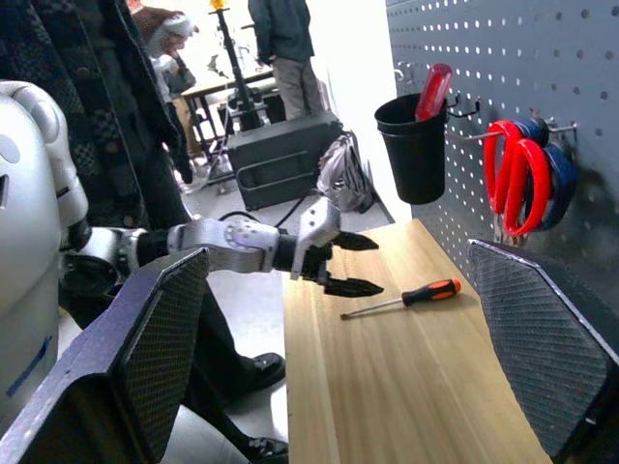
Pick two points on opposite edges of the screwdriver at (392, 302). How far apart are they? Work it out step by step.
Real span ≈ 17.9 cm
Edges: (341, 315), (461, 285)
Span in the image = √((461 - 341)² + (315 - 285)²) = 124 px
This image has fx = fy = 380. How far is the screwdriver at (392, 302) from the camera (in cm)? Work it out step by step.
Depth = focal length · real span / span in the image = 380 · 17.9 / 124 = 54.9 cm
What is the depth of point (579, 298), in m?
0.07
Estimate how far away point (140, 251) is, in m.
0.47
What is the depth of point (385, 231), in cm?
75.7
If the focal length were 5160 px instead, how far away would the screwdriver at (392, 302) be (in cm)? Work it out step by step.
Depth = focal length · real span / span in the image = 5160 · 17.9 / 124 = 744.9 cm
